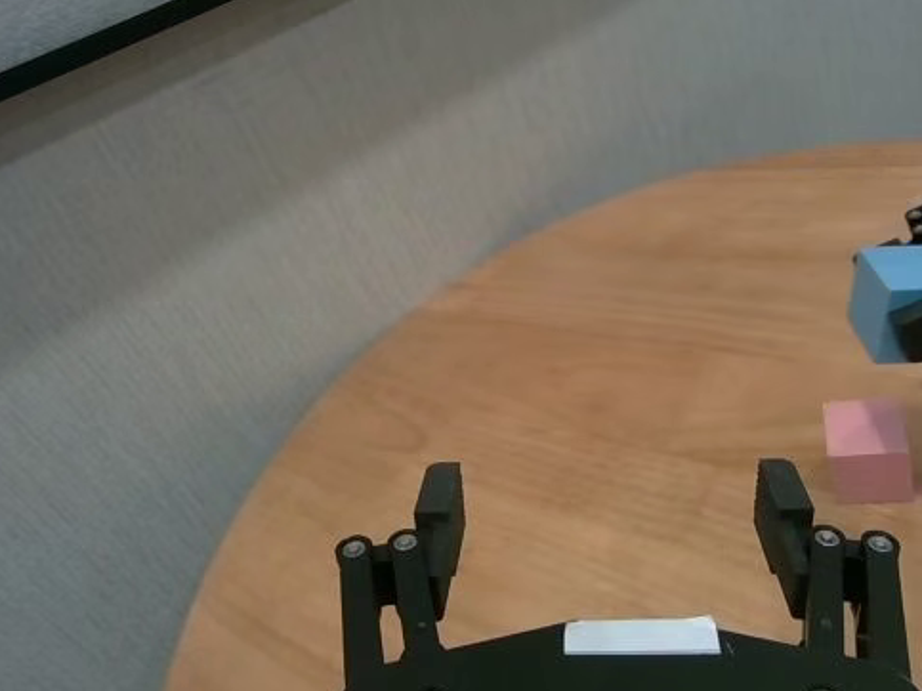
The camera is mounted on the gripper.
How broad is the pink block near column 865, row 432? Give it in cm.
I'd say 2.9 cm.

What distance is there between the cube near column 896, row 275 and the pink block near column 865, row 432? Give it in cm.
I'd say 8.1 cm.

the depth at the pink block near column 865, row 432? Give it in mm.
I'd say 300 mm.

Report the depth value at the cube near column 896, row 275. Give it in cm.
I'd estimate 25.0 cm.

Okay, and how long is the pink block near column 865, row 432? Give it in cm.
Around 4.1 cm long.

